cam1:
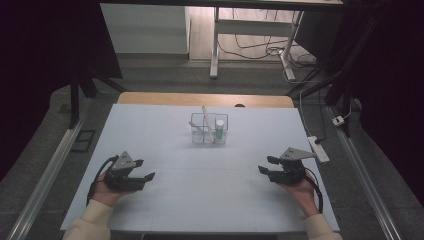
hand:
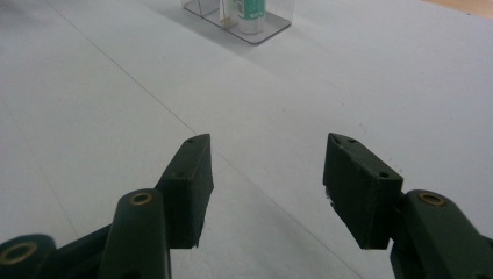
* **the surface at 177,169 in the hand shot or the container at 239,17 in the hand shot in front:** the surface at 177,169 in the hand shot
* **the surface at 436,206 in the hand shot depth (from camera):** 2.5 inches
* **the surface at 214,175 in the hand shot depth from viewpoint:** 6.3 inches
